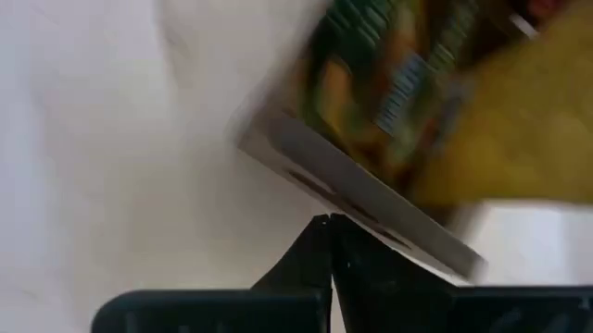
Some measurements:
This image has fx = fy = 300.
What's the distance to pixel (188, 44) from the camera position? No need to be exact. 11 cm
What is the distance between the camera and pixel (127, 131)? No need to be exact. 11 cm
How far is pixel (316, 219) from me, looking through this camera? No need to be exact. 10 cm
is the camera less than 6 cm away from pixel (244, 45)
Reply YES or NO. NO
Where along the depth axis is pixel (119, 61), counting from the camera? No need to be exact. 11 cm
